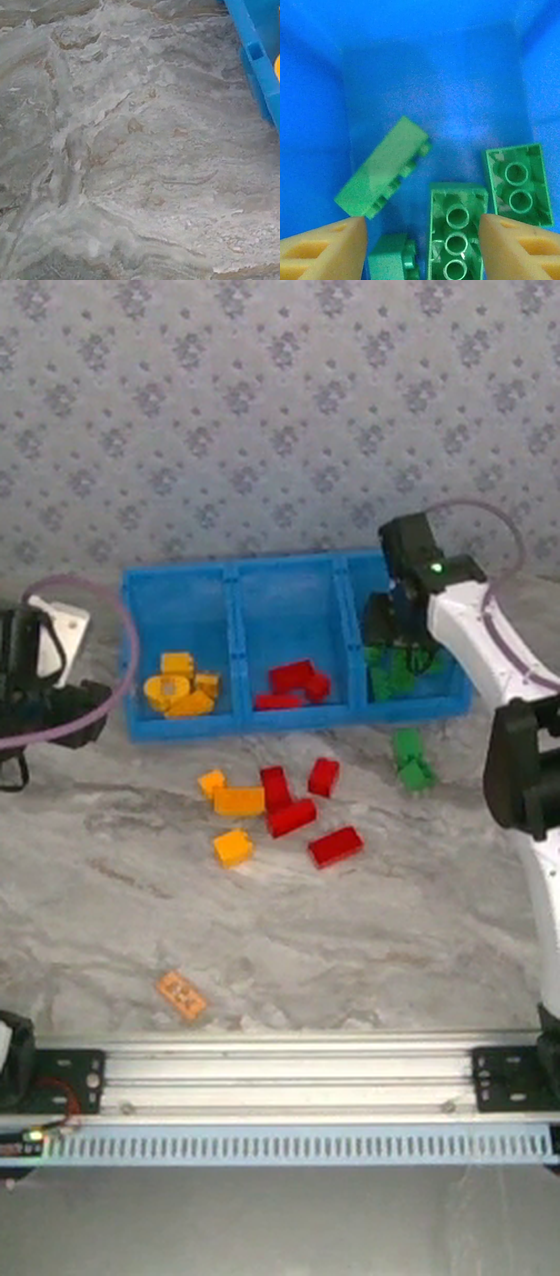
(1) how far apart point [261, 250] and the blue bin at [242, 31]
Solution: 6.5 in
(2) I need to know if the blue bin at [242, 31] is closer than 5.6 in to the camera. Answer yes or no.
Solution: No
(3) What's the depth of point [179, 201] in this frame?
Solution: 14.2 in
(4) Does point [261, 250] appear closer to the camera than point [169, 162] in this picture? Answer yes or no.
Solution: Yes
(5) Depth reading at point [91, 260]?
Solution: 14.7 in
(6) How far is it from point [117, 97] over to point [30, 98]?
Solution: 3.6 in
